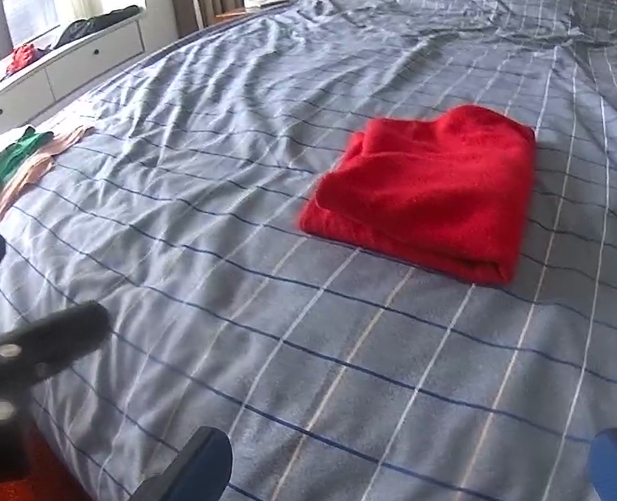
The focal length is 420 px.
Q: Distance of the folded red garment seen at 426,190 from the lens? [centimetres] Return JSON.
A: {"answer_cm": 33.1}
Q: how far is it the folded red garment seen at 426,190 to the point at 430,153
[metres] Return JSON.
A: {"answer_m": 0.102}
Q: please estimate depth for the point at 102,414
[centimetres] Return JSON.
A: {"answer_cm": 29.7}
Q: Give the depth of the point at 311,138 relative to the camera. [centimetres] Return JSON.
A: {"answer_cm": 52.4}
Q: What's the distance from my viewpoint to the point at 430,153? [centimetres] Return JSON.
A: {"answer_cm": 41.4}
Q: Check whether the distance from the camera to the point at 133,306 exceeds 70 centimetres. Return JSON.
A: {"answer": false}
